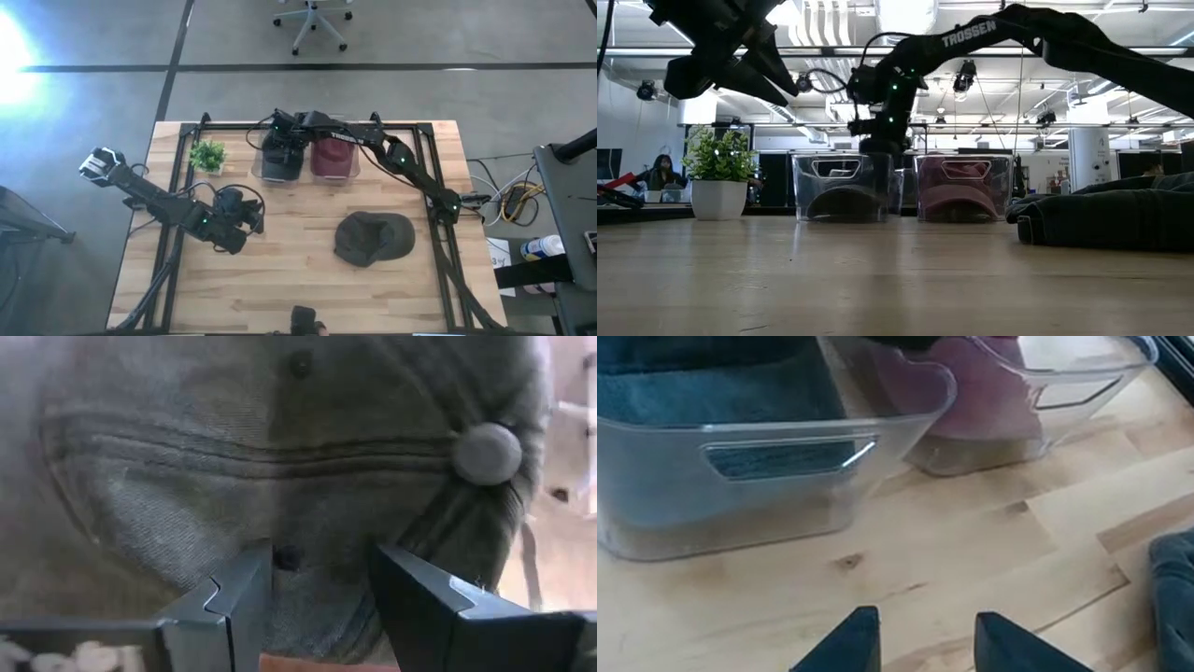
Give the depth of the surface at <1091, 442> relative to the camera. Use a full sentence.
The distance from the camera to the surface at <1091, 442> is 490 millimeters.
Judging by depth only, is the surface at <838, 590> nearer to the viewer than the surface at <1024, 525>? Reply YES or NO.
YES
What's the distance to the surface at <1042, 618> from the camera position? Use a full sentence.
The surface at <1042, 618> appears at a camera distance of 349 millimeters.
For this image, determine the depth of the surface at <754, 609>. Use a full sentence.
The photo places the surface at <754, 609> at a depth of 276 millimeters.
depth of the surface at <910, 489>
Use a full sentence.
The surface at <910, 489> has a depth from the camera of 368 millimeters.
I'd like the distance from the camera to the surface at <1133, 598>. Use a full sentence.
The range from the camera to the surface at <1133, 598> is 395 millimeters.
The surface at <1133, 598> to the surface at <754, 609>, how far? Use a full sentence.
The estimated distance from the surface at <754, 609> to the surface at <1133, 598> is 277 millimeters.
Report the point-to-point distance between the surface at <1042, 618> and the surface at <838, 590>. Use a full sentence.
The Euclidean distance from the surface at <1042, 618> to the surface at <838, 590> measures 141 millimeters.
